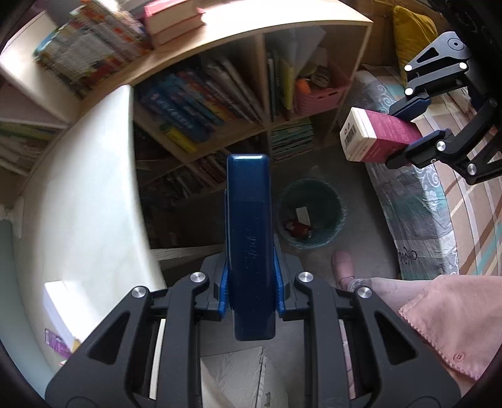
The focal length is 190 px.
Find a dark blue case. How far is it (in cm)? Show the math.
Pixel: (249, 238)
Endpoints: (227, 248), (273, 246)
Span in the image = √((273 − 227)² + (248 − 246)²) = 46 px
Actual span ≈ 2.0 cm
Distance from the camera = focal length × actual span ÷ span in the image = 190 × 2.0 ÷ 46 = 8.3 cm
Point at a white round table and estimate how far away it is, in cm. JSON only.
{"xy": [85, 201], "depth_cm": 18.7}
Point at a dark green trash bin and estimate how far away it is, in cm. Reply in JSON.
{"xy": [333, 196], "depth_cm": 64.4}
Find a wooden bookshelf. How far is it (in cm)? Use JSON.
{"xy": [220, 104], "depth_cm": 51.0}
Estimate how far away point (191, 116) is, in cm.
48.2
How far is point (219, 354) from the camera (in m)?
0.75
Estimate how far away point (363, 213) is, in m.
0.84
